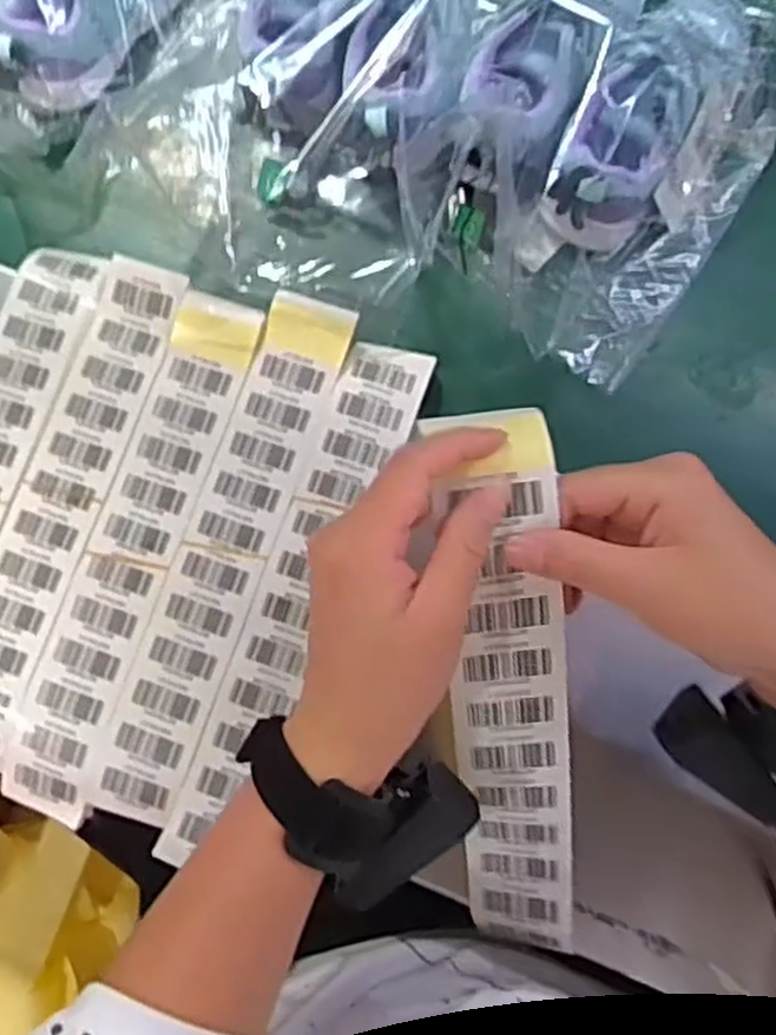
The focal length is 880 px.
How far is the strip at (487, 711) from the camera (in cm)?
40.4
